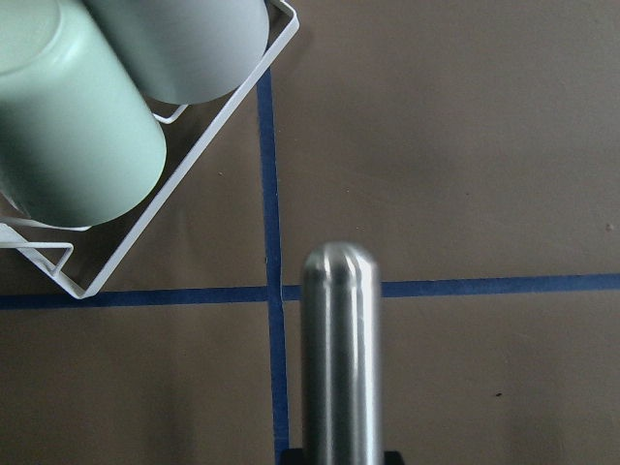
Tell which is farther away: point [65, 142] or point [156, 235]. Tell me briefly. Answer: Farther: point [156, 235]
How far is point [36, 111] from point [48, 263]? Tell me briefly. Answer: Approximately 177 millimetres.
is point [62, 46] nearer to camera compared to point [48, 263]
(yes/no) Answer: yes
distance camera point [190, 301]
Tell me briefly. Answer: About 293 millimetres.
So how far away from us is point [34, 343] in this picture? Answer in a sentence. Answer: It's about 302 millimetres away.
How far is point [36, 111] from where the picture was taken? Tell me briefly. Answer: Around 152 millimetres.
If you measured straight from point [190, 301] to point [34, 343] with a ruler, what would you get? Answer in a sentence. Answer: They're about 112 millimetres apart.
